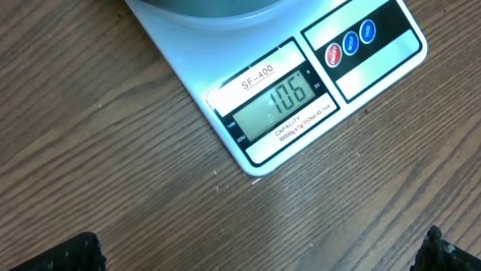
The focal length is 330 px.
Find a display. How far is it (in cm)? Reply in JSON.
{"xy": [281, 100], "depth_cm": 21.0}
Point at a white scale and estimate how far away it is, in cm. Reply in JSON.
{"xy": [281, 67], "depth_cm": 20.9}
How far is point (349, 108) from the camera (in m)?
0.216
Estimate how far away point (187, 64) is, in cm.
20.3
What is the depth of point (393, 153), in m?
0.231
